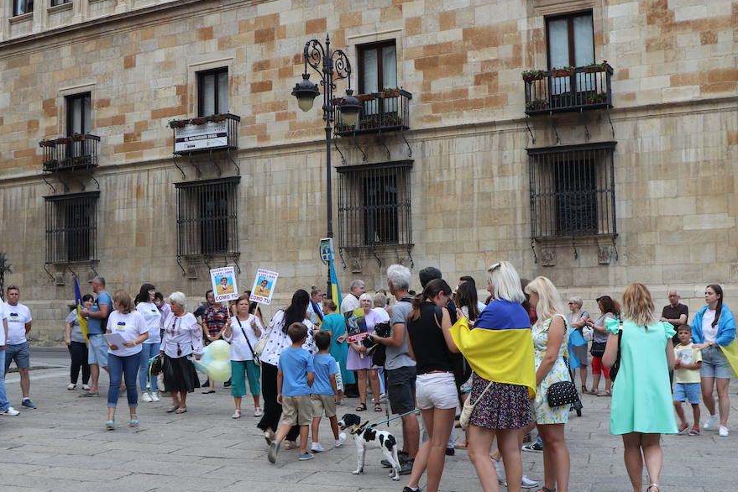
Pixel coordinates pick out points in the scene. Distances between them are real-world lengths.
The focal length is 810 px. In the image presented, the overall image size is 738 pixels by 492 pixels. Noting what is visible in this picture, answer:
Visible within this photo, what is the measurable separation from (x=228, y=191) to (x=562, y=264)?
10194 mm

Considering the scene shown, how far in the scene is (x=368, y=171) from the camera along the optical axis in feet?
74.4

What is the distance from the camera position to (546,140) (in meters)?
20.7

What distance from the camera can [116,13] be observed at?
2690 centimetres

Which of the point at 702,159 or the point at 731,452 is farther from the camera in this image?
the point at 702,159

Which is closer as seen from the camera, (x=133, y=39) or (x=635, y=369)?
(x=635, y=369)

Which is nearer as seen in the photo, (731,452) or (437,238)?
(731,452)

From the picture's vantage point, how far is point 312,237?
2316cm

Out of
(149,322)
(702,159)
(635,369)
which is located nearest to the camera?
(635,369)

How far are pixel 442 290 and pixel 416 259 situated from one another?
592 inches

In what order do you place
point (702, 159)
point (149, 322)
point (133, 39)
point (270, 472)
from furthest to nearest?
point (133, 39)
point (702, 159)
point (149, 322)
point (270, 472)

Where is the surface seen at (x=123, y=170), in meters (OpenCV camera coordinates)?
(-8.01, -2.44, 26.43)

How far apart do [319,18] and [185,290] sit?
9.06 m

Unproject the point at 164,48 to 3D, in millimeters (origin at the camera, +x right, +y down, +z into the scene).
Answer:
(-6569, -6327, 26159)

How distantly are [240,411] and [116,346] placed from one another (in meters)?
2.43

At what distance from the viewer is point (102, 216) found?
26.6 meters

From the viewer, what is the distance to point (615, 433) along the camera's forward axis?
621cm

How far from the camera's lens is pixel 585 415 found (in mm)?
12036

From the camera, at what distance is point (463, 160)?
21.6 m

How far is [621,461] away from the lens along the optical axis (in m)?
8.37

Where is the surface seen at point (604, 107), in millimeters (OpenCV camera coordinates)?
(5680, -3340, 19829)

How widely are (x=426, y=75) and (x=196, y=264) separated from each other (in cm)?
895

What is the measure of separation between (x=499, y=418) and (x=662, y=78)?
53.2ft
